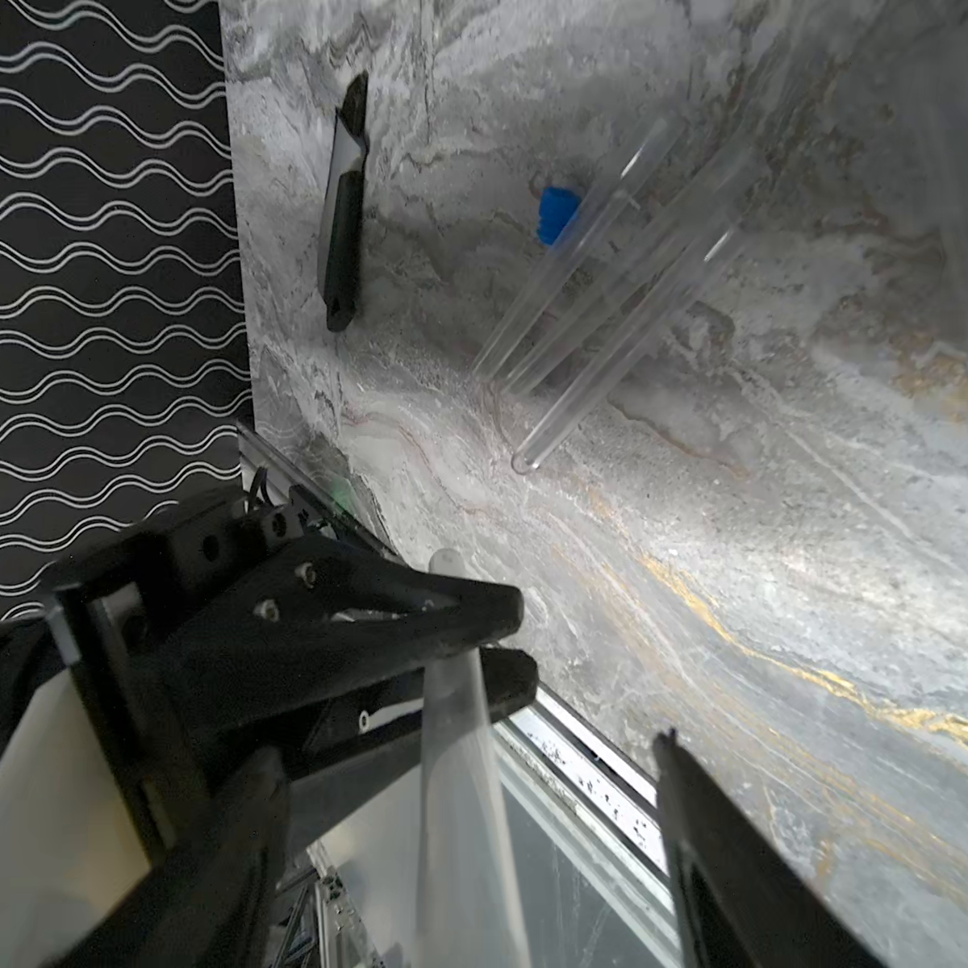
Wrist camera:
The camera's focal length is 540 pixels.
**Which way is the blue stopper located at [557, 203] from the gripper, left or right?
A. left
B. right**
B.

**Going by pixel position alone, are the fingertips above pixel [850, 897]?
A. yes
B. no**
A.

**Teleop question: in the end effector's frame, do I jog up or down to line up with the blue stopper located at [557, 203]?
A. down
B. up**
B.

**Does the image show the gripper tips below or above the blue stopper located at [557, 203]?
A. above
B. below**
B.

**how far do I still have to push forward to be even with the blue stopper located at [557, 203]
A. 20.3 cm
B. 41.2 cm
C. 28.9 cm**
A.

